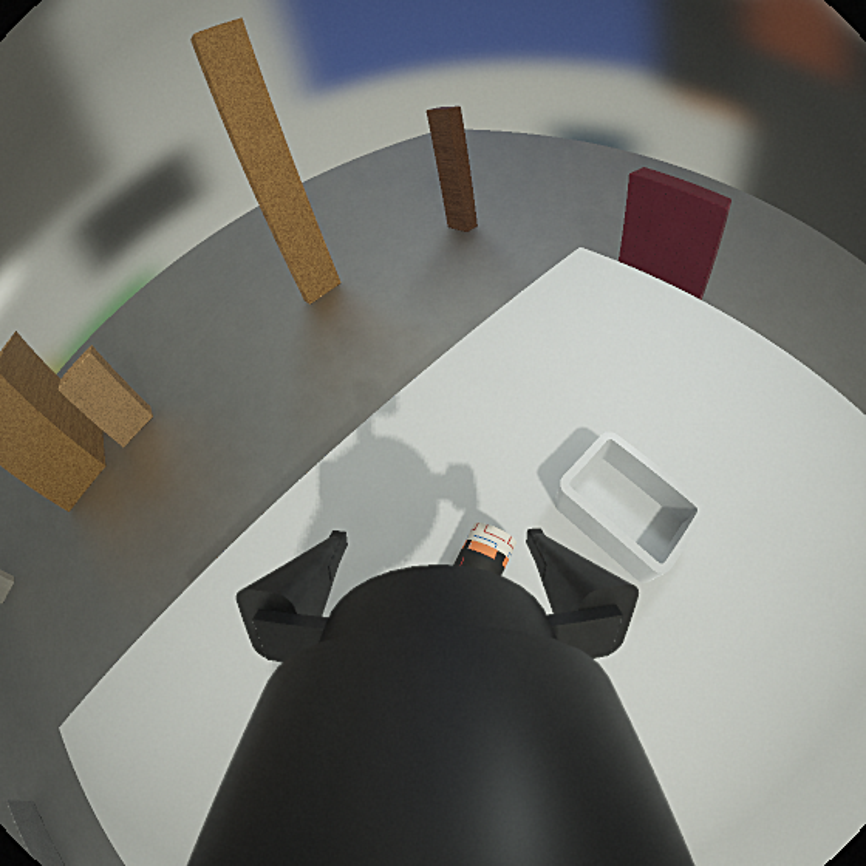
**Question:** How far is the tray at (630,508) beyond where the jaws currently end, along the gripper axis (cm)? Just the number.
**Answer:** 9.3

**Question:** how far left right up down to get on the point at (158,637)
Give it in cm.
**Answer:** left: 26.9 / down: 17.0

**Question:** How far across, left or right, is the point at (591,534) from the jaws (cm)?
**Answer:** right: 11.2

